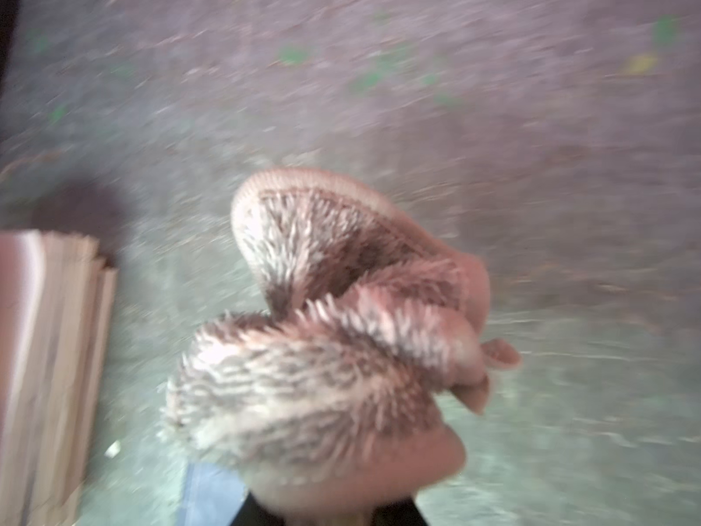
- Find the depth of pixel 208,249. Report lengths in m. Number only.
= 0.241
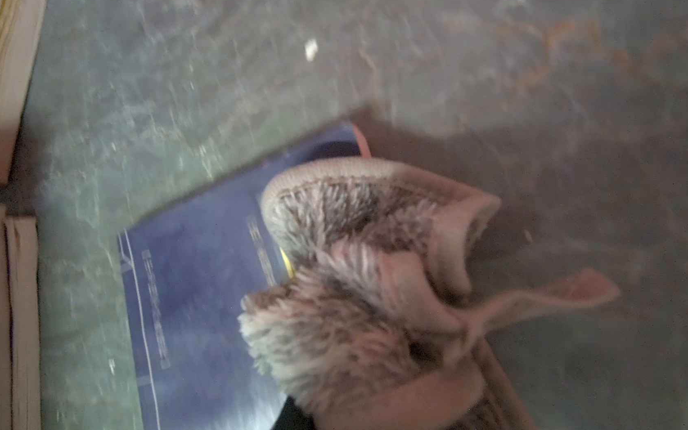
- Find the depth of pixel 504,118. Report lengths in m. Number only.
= 0.100
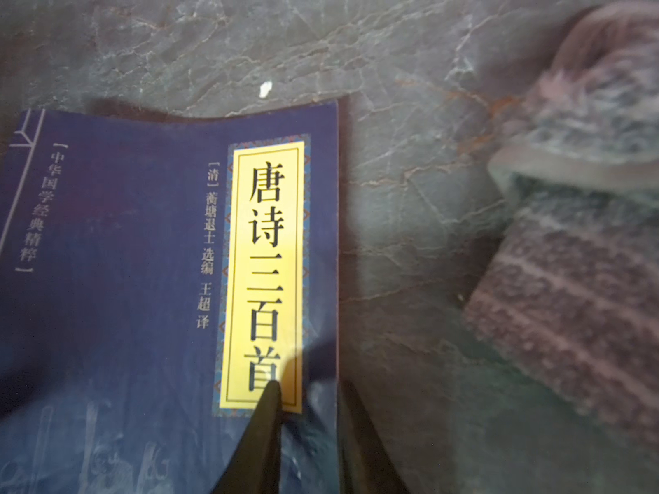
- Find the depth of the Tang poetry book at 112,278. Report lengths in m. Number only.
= 0.110
